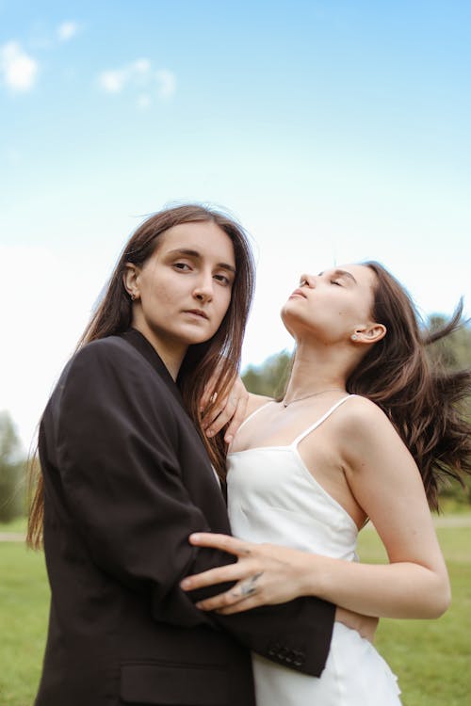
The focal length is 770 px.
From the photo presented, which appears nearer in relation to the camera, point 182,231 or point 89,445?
point 89,445

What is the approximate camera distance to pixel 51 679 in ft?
7.11

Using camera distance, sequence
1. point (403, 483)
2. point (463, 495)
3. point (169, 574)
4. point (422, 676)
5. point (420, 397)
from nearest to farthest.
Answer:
1. point (169, 574)
2. point (403, 483)
3. point (420, 397)
4. point (422, 676)
5. point (463, 495)

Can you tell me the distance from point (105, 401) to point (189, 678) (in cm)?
80

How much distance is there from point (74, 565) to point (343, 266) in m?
1.60

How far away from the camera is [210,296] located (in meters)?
2.67

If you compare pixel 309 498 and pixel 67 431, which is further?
pixel 309 498

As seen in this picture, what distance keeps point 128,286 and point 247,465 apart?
30.4 inches

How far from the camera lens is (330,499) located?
2559mm

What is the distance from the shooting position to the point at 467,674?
736cm

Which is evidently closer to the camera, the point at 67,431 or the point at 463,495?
the point at 67,431

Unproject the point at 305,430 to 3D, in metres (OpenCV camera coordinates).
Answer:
(0.24, 0.27, 2.67)

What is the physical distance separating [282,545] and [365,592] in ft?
1.00

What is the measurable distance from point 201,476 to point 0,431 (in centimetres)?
3067

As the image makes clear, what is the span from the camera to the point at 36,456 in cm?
285

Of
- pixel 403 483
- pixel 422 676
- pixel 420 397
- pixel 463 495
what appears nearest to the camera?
pixel 403 483

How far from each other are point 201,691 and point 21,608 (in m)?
9.09

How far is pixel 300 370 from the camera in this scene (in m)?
3.07

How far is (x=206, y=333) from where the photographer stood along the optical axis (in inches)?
107

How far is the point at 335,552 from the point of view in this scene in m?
2.55

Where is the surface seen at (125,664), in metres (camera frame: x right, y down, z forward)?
(-0.29, 0.84, 2.07)

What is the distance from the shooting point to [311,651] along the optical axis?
2.27m

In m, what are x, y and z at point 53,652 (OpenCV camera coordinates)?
(-0.52, 0.85, 2.19)
